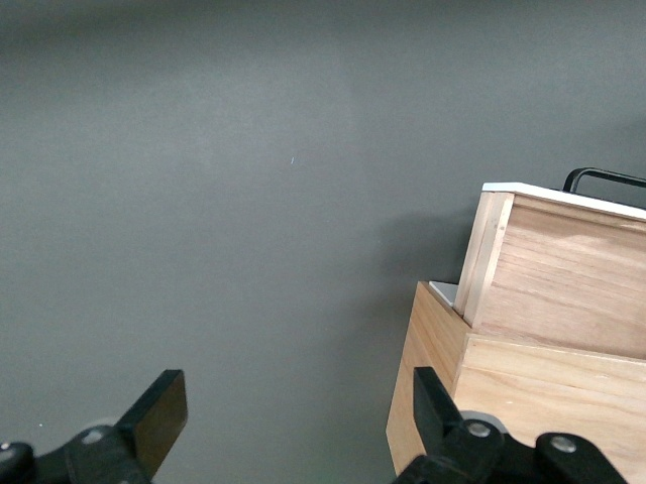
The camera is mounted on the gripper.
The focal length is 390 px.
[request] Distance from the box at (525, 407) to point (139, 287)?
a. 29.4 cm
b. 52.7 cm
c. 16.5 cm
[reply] b.
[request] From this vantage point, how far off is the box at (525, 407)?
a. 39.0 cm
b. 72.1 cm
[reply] a.
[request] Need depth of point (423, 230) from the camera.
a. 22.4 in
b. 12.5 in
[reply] a.
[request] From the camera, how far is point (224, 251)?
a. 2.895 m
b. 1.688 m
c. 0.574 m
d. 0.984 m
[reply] c.
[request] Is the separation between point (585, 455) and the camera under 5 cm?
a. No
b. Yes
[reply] a.
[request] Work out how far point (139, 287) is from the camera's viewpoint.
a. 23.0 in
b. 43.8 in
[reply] a.
